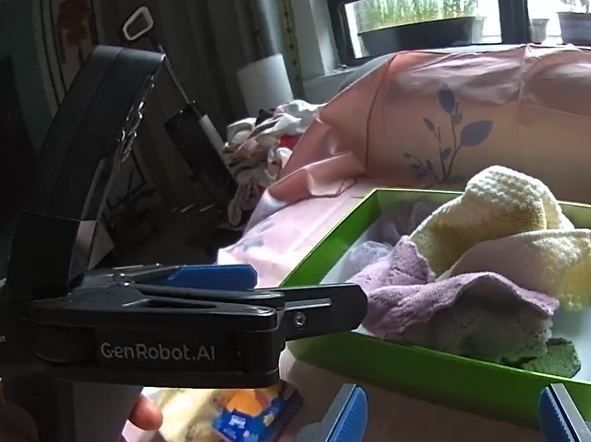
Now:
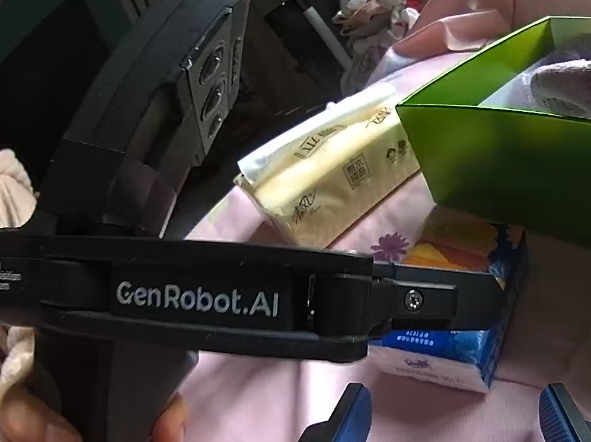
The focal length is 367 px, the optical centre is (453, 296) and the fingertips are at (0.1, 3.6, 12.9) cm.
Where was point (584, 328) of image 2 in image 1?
[375, 439]
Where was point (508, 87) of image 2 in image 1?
[342, 261]
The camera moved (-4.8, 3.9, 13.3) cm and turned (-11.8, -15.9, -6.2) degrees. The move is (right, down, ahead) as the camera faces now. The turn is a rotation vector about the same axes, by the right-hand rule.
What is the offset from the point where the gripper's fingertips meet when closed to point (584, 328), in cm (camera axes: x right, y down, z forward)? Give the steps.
In image 1: (375, 439)
Lens distortion: too large to triangulate
Depth ~ 14.8 cm
Right of the camera ~ 5.5 cm
Down from the camera ~ 1.4 cm
From the fingertips = (right, down, depth) - fingertips = (5.5, 1.4, 14.8) - (0.1, 3.6, 12.9) = (5.4, -2.2, 1.9) cm
Between the fingers? no
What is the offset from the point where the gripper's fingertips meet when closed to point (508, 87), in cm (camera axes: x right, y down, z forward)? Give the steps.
In image 1: (342, 261)
Lens distortion: too large to triangulate
Depth ~ 23.5 cm
Right of the camera ~ 4.0 cm
Down from the camera ~ -15.3 cm
From the fingertips = (right, down, depth) - fingertips = (4.0, -15.3, 23.5) - (0.1, 3.6, 12.9) = (3.9, -18.9, 10.6) cm
Between the fingers? no
